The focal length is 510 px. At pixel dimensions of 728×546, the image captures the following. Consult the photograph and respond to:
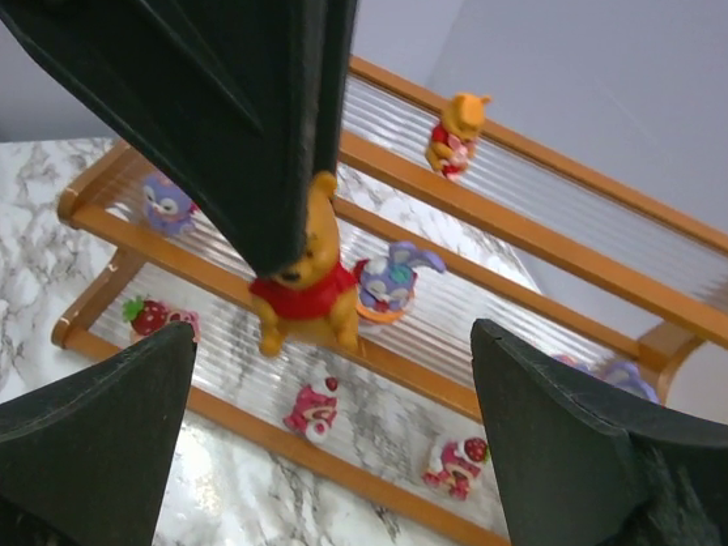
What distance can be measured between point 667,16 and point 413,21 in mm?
338

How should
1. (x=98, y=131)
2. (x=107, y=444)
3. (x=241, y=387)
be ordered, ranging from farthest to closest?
(x=98, y=131) → (x=241, y=387) → (x=107, y=444)

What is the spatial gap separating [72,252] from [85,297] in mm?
92

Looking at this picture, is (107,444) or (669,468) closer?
(669,468)

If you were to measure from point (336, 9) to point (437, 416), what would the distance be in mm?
483

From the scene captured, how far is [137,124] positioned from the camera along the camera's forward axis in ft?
0.351

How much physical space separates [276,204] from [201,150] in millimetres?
20

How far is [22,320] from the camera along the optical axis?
1.568ft

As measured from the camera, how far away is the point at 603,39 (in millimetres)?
574

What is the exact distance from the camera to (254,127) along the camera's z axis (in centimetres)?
10.8

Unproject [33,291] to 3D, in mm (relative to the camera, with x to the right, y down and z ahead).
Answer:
(-328, 19, 497)

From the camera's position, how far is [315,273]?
135mm

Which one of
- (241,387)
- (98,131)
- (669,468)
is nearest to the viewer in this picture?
(669,468)

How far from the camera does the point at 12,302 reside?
485mm

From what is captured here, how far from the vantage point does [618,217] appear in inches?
14.13

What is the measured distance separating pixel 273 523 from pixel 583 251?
1.109 ft

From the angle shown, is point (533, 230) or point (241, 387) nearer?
point (533, 230)

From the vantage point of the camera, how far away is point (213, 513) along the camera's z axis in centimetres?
43.3

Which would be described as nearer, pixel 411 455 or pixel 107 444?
pixel 107 444

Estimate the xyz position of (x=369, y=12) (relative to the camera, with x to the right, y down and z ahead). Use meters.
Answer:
(0.007, -0.355, 0.690)

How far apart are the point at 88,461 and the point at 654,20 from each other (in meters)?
0.628

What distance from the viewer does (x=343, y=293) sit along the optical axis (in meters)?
0.144

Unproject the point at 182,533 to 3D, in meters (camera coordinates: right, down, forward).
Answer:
(-0.150, 0.215, 0.418)
